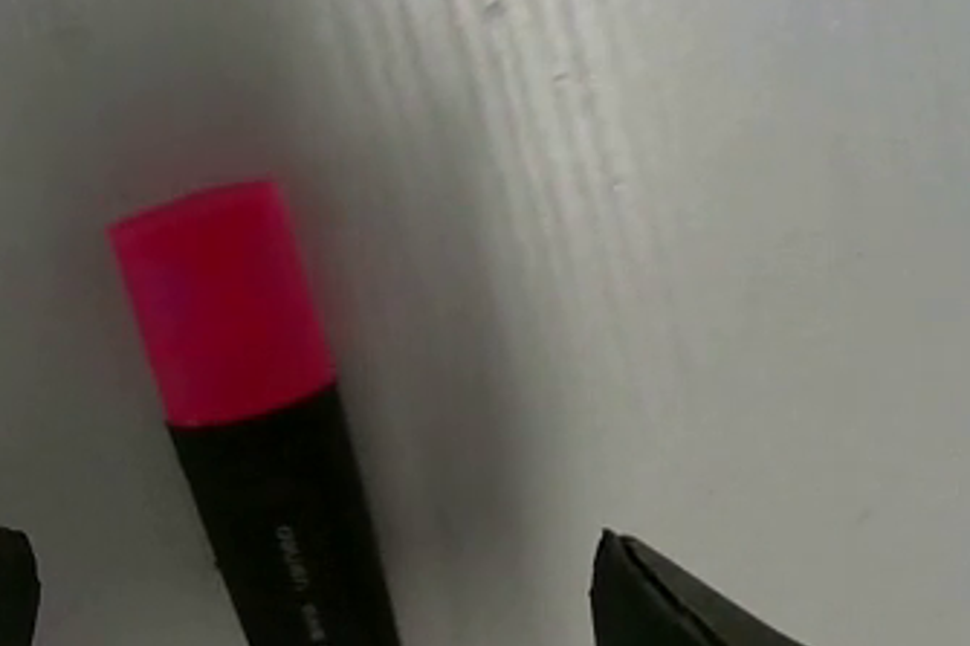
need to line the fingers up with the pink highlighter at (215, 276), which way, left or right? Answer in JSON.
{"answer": "left"}
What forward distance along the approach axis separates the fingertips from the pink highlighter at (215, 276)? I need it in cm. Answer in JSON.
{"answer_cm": 3.9}
